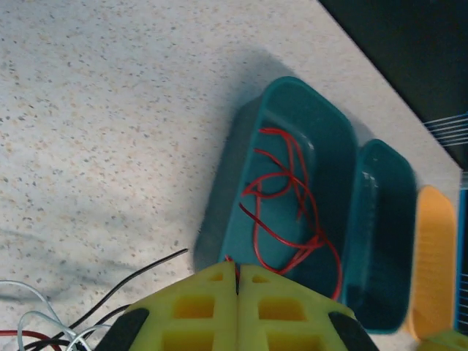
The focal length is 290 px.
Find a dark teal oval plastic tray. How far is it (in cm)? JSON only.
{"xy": [377, 256], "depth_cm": 44.4}
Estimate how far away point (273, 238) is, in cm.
34.1
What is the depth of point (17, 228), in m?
0.205
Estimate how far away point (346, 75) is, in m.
0.463
